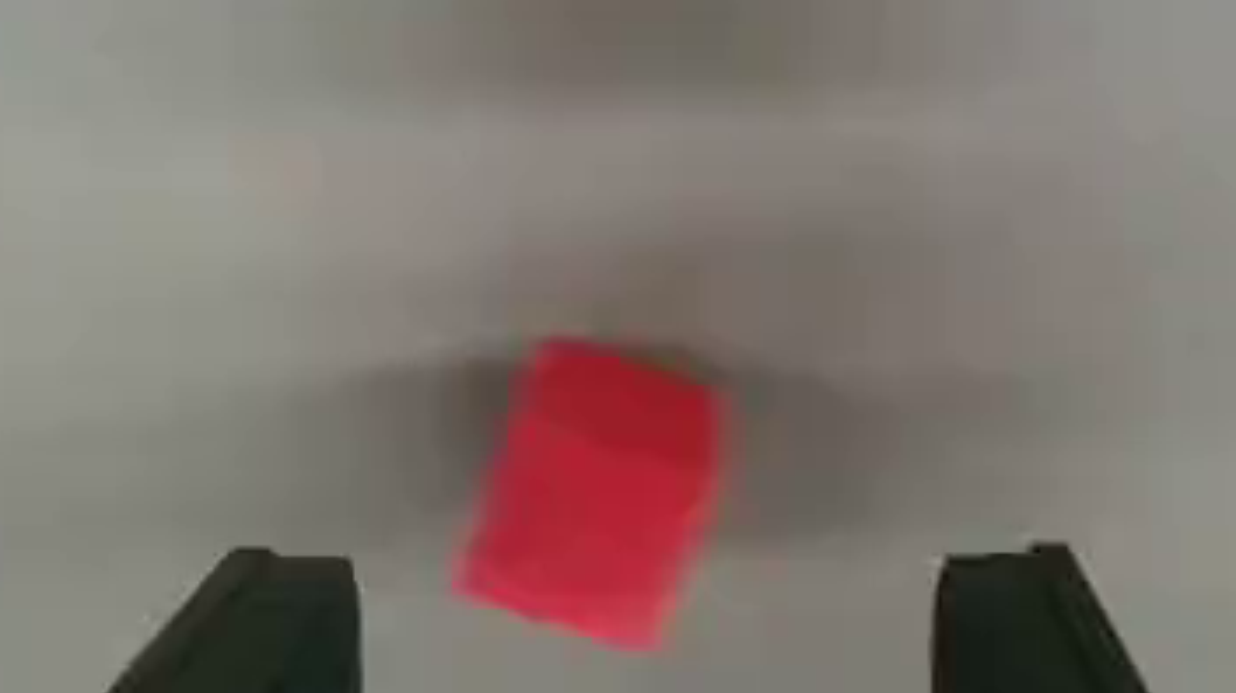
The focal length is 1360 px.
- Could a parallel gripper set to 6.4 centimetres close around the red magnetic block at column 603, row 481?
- yes
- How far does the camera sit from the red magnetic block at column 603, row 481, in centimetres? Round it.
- 21 centimetres
